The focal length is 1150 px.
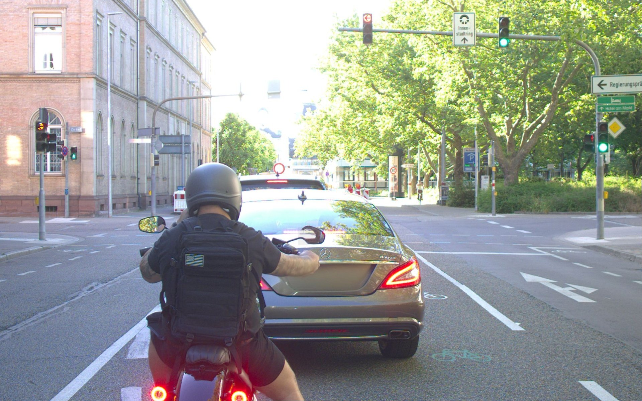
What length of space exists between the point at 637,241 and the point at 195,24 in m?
54.7

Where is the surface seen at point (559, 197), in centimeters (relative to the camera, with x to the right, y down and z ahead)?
(1115, 7, 5303)

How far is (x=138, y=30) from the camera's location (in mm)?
57544

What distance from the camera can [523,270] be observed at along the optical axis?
65.8 feet

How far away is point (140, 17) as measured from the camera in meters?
58.1

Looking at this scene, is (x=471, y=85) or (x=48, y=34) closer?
(x=48, y=34)

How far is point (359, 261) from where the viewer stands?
8.69 metres

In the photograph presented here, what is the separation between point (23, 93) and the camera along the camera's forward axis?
48.3m

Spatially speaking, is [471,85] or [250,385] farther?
[471,85]

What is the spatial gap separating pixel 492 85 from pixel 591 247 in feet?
102

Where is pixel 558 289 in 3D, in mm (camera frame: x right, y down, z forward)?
(3484, 1339, 16667)

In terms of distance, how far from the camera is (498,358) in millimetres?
9947

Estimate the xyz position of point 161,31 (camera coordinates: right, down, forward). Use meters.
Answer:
(-8.71, -9.01, 63.16)

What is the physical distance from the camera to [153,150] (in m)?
60.7

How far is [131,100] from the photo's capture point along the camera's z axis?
182ft

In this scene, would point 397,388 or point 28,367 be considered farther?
point 28,367

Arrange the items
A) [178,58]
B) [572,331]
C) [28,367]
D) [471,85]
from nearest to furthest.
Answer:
[28,367] < [572,331] < [471,85] < [178,58]

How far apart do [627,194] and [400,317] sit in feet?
149

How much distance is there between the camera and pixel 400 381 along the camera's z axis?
28.9 feet

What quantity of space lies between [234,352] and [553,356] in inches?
233

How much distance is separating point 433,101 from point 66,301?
184 feet

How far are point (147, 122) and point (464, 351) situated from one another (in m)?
51.4

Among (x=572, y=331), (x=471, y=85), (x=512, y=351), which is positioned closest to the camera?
(x=512, y=351)
